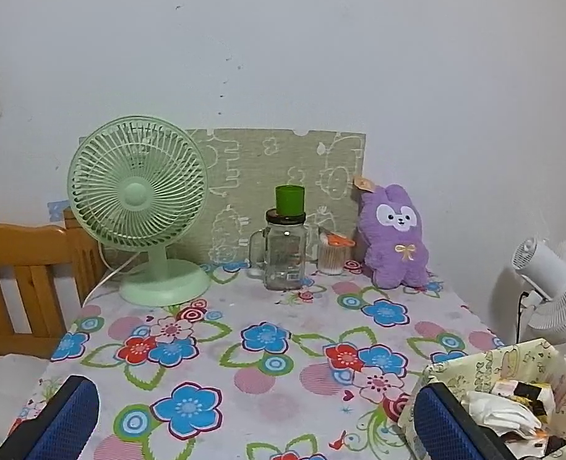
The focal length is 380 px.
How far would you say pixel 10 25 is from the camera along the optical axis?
0.573 metres

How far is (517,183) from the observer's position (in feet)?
2.818

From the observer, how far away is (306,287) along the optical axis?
710mm

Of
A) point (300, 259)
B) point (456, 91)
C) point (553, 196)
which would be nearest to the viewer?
point (300, 259)

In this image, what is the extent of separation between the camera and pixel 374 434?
0.368m

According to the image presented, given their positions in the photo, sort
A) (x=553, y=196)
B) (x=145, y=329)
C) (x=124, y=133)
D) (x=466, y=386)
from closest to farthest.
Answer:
1. (x=466, y=386)
2. (x=124, y=133)
3. (x=145, y=329)
4. (x=553, y=196)

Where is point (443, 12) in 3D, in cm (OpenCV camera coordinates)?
(36.7, -49.7, 70.4)

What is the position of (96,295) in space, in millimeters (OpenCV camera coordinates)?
(-346, 118, 641)

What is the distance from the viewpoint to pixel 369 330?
573 mm

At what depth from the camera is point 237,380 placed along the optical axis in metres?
0.452

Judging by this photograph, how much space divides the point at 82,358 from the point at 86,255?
0.312 metres

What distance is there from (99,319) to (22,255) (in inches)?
12.38

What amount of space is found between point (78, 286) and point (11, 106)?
1.419 feet

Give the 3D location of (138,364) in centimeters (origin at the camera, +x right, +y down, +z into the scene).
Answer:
(-19.5, 18.1, 46.8)

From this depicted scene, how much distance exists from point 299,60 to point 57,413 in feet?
2.444

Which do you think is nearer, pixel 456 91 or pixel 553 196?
pixel 456 91

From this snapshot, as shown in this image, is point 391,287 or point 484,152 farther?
point 484,152

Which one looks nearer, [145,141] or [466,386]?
[466,386]

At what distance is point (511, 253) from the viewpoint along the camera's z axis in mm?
922

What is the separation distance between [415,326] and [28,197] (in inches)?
32.16

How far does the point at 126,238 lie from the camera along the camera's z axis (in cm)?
54.8

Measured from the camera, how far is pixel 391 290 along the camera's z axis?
27.92 inches

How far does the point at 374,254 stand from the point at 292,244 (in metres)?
0.173
